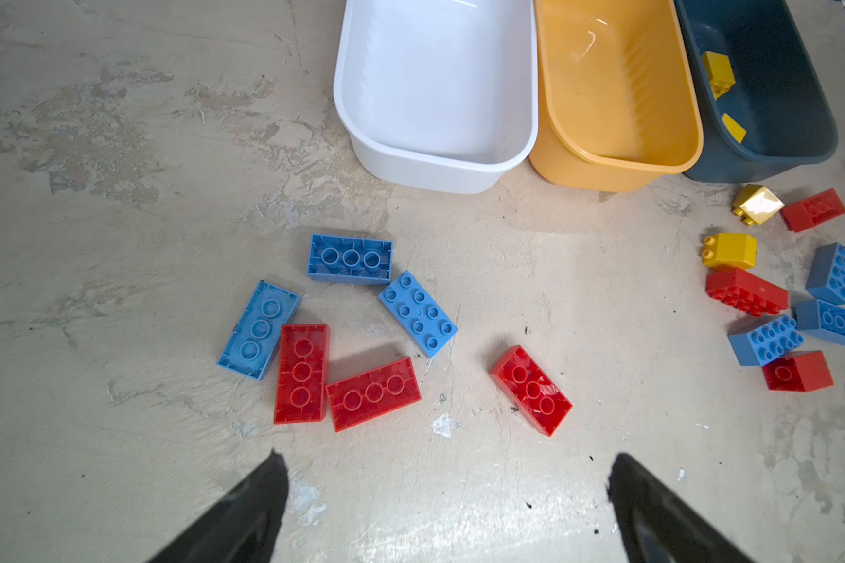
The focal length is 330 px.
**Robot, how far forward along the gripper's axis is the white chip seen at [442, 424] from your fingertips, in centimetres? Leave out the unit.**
12.9

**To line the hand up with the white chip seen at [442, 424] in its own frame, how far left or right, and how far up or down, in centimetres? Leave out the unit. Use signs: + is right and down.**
(-0.3, 13.0)

